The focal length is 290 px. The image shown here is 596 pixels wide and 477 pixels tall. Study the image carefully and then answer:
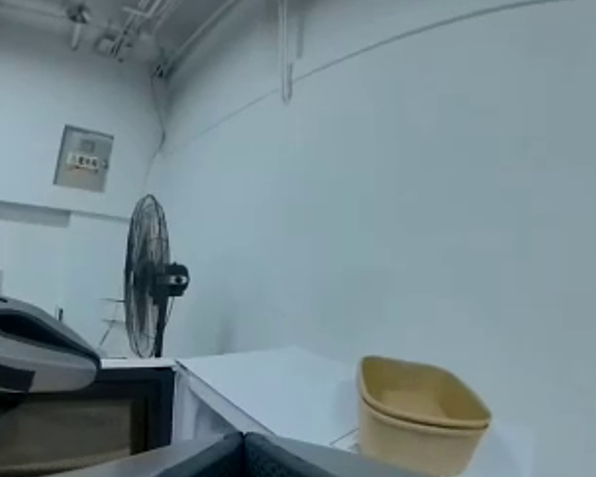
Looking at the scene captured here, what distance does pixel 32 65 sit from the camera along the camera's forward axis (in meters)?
1.727

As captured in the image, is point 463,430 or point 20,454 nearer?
point 463,430

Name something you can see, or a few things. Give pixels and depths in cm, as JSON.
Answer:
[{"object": "door", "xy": [61, 423], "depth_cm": 26.6}]

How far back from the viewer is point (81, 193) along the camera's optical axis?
2072 mm

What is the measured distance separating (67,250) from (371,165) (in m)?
2.343

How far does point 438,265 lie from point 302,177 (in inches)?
27.23

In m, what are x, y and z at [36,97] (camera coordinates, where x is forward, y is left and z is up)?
(1.778, 2.041, 1.256)

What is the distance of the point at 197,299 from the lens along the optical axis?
1.748 m

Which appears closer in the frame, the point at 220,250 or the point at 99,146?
the point at 220,250

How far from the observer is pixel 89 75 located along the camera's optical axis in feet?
6.862

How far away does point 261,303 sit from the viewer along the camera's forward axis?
4.523 ft

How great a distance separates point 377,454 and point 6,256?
2718 mm

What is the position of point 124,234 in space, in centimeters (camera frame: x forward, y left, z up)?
(234.5, 151.8, 7.1)

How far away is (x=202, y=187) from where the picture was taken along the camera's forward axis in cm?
187.9

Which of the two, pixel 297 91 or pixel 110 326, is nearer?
pixel 297 91

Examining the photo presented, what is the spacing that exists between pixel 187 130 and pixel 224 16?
92.5 centimetres

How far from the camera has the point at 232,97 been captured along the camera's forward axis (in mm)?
1810

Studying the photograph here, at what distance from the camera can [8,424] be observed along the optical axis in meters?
0.220
